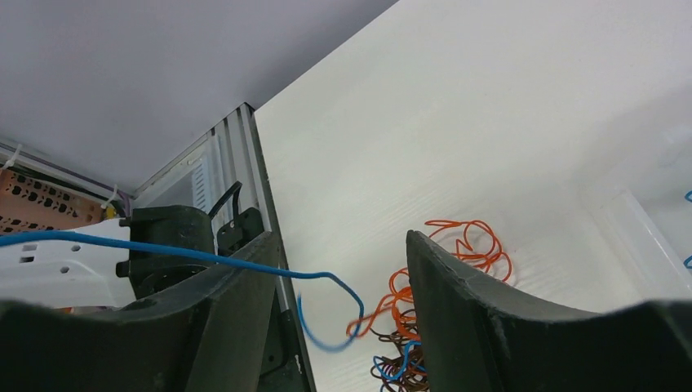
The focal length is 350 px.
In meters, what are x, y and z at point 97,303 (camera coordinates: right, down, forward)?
(-0.201, 0.086, 0.284)

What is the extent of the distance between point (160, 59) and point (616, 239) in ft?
1.826

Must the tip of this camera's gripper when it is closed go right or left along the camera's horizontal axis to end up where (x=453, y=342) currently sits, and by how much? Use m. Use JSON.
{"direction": "right", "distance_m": 0.028}

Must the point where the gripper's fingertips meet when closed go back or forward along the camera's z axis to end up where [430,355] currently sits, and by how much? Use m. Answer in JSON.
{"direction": "back", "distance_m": 0.041}

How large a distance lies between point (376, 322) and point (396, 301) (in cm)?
2.6

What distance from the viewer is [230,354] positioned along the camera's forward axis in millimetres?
87

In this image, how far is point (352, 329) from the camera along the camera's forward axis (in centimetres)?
32.8

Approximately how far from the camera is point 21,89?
1.541 ft

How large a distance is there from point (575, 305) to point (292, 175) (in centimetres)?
32.6

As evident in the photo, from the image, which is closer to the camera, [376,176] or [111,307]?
[111,307]

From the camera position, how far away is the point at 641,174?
216 mm

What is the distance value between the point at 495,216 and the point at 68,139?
61.6 cm

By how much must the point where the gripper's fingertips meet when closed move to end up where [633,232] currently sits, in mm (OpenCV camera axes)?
(181, 5, 67)

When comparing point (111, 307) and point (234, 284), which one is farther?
point (111, 307)

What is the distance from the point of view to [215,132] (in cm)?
59.0

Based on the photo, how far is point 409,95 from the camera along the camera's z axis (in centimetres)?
40.3

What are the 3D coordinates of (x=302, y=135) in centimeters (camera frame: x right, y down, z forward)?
(-5.6, -8.3, 47.3)

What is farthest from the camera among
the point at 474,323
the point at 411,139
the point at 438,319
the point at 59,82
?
the point at 59,82

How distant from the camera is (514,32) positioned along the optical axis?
36.4 centimetres

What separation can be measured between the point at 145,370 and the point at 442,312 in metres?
0.070

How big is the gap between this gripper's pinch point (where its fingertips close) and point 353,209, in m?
0.233

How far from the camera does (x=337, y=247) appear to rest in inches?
14.72

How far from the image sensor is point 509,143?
0.320 meters

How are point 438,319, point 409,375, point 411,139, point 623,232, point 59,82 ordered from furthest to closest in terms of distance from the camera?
1. point 59,82
2. point 411,139
3. point 409,375
4. point 623,232
5. point 438,319

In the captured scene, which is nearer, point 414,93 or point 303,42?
point 414,93

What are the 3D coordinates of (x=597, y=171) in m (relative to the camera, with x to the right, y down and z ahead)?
(0.199, -0.020, 0.275)

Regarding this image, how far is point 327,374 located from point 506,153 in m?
0.260
